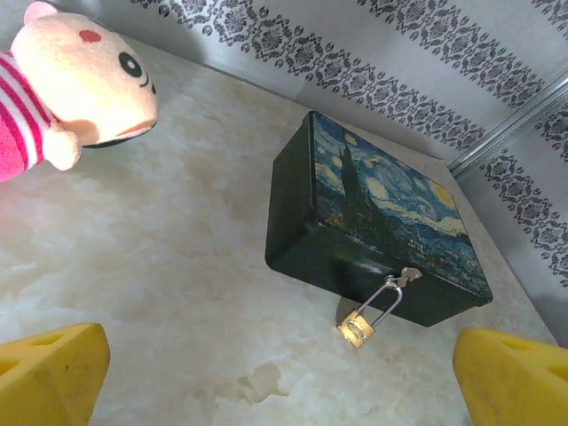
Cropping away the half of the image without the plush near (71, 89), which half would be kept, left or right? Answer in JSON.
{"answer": "left"}
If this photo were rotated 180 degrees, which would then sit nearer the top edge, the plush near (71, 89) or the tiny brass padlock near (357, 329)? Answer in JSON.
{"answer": "the tiny brass padlock"}
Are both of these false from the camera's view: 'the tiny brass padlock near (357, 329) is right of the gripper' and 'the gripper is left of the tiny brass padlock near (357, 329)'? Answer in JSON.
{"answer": "no"}
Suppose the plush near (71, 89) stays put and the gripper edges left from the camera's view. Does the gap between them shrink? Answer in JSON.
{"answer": "yes"}
